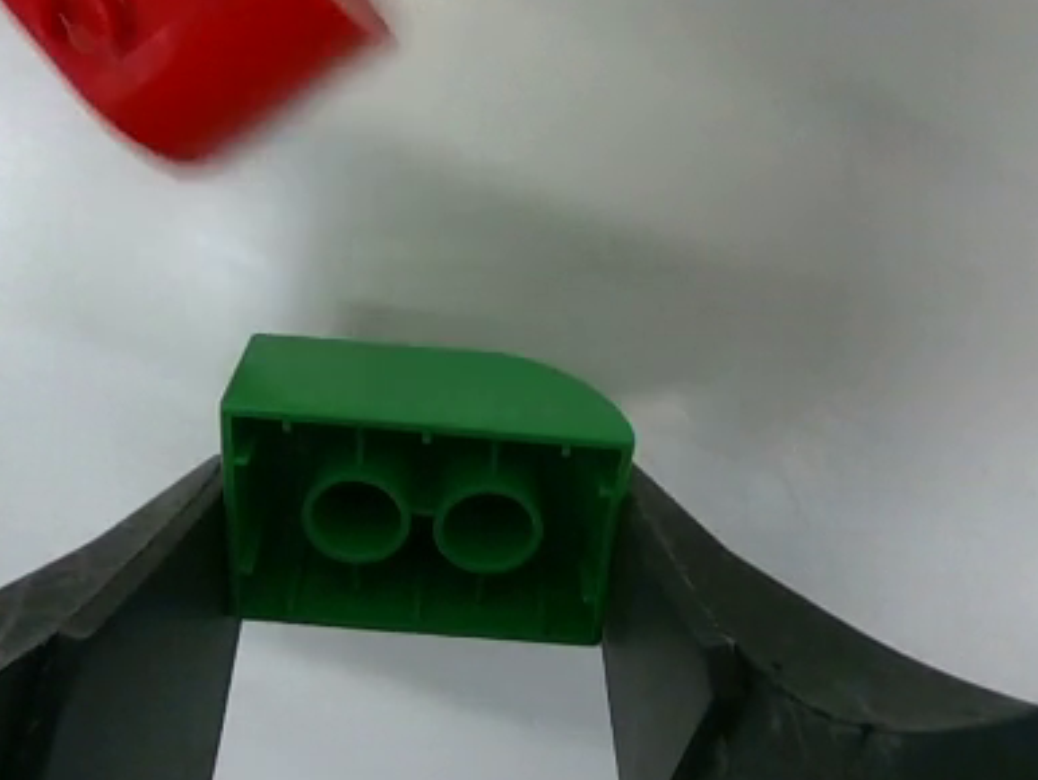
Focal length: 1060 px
The width across the green lego works out to 1.9 inches.
